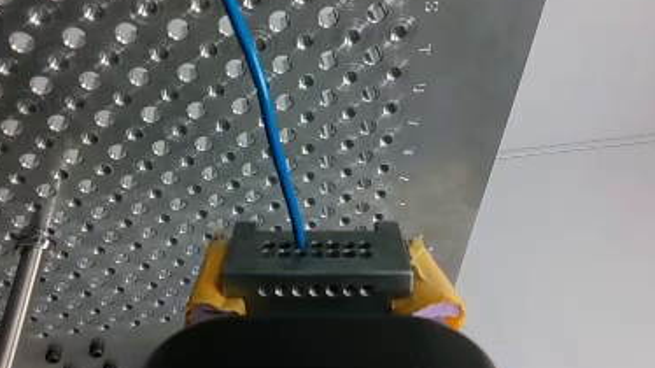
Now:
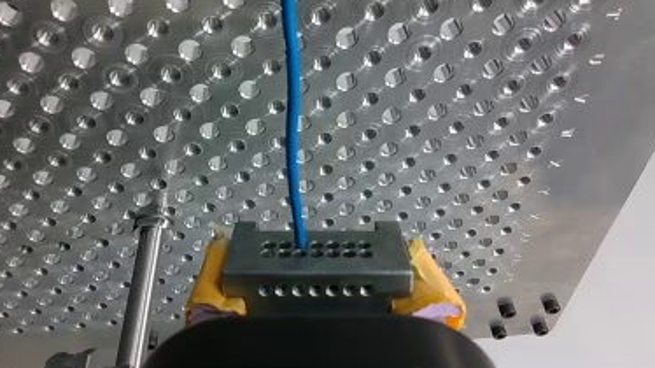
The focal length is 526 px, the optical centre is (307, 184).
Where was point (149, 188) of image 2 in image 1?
[25, 211]
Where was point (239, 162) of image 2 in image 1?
[109, 183]
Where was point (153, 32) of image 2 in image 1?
[3, 70]
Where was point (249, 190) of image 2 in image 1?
[124, 209]
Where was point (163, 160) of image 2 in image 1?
[35, 184]
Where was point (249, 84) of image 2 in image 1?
[105, 114]
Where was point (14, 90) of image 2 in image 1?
out of view
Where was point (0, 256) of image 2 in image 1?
out of view
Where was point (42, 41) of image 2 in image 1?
out of view
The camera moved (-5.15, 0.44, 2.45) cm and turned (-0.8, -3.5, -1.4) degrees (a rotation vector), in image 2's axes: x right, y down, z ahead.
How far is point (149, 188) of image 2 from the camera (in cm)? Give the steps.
Same point in image 1: (25, 211)
Lens distortion: small
Corrected for the turn = (25, 211) rotated by (0.8, 3.5, 1.4) degrees = (65, 197)
Disparity in x = 65 - 149 = -84 px
Pixels from centre = 65 - 307 = -242 px
Depth = (focal length * move right - pixels from centre * move ahead) / disparity = (526 * (-5.15) - (-242) * 2.45) / (-84) = (-2708.9 - (-592.9)) / (-84) = -2116 / (-84) = 25.2 cm
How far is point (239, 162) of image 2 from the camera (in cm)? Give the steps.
Same point in image 1: (109, 183)
Lens distortion: small
Corrected for the turn = (109, 183) rotated by (0.8, 3.5, 1.4) degrees = (145, 171)
Disparity in x = 145 - 239 = -94 px
Pixels from centre = 145 - 307 = -162 px
Depth = (focal length * move right - pixels from centre * move ahead) / disparity = (526 * (-5.15) - (-162) * 2.45) / (-94) = (-2708.9 - (-396.9)) / (-94) = -2312 / (-94) = 24.6 cm
